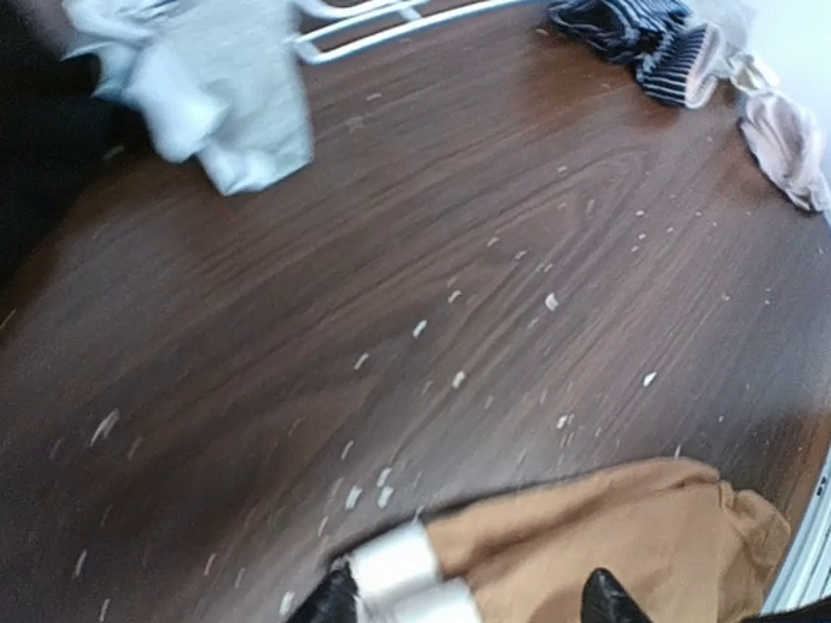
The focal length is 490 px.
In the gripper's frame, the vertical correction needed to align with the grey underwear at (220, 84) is 10.7 cm up.
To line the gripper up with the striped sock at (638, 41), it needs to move 10.2 cm right.
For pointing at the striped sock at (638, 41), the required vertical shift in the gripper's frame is up.
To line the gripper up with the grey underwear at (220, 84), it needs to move 7.6 cm left.
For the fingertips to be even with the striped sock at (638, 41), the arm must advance 24.1 cm.
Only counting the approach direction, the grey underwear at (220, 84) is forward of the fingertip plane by 7.9 cm.
